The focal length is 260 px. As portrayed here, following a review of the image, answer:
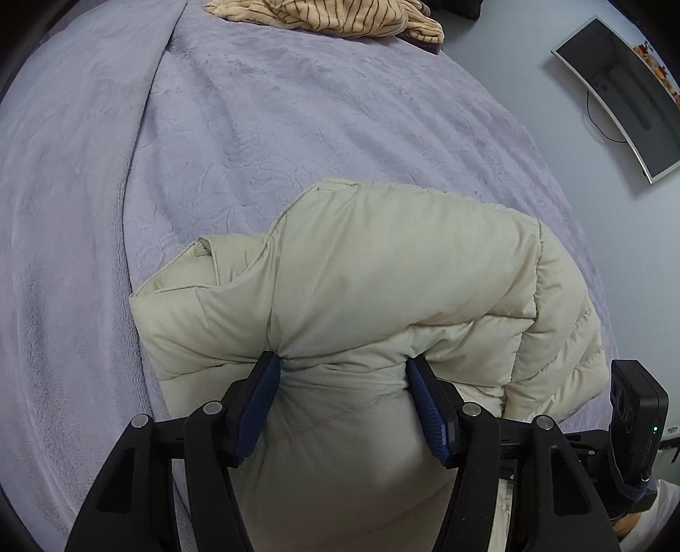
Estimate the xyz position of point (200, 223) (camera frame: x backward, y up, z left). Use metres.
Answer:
(-0.151, 0.043, 0.093)

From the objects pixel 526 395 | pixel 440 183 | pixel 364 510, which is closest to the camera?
pixel 364 510

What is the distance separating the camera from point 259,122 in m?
0.19

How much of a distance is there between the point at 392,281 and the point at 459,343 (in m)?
0.05

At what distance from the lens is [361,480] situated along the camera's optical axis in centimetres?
8.5

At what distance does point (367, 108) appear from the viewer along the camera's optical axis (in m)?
0.24

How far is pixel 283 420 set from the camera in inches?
3.94

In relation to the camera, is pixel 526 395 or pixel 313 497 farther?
pixel 526 395

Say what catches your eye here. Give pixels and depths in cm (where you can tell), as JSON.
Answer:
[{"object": "monitor", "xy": [624, 93]}, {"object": "lilac bed cover", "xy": [298, 107], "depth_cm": 20.5}, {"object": "cream quilted puffer jacket", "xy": [381, 277], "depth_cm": 9.6}, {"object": "striped beige garment", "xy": [341, 18]}]

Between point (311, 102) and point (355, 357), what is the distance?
24.5 cm

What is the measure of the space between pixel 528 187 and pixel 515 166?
0.04 metres

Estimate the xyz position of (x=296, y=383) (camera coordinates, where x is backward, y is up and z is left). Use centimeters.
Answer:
(-10.5, -4.0, 1.9)

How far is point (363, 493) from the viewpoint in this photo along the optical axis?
0.275 ft

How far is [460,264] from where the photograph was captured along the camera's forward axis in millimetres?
98

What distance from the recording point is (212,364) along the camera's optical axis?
105 millimetres

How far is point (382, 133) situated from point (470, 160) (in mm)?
139

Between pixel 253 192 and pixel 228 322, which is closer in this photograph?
pixel 228 322

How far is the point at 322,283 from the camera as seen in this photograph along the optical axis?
0.10 meters
